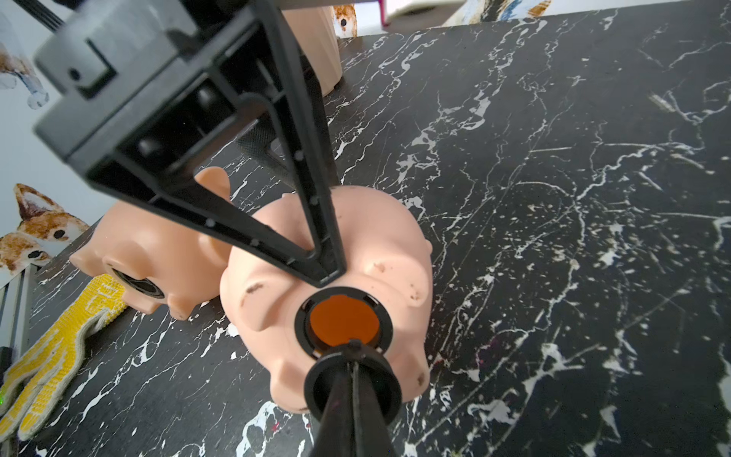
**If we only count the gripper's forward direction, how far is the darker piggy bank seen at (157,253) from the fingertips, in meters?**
0.097 meters

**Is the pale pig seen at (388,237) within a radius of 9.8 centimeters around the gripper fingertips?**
yes

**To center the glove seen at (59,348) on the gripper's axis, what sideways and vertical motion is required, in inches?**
left: 13.1 inches; down: 5.9 inches

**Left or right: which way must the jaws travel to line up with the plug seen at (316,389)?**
left

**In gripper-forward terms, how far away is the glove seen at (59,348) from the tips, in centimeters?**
13.6 centimeters

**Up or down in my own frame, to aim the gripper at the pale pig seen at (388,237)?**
up

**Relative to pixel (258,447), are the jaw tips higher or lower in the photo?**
higher

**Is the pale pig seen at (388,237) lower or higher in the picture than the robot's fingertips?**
higher

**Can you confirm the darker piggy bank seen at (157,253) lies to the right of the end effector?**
no

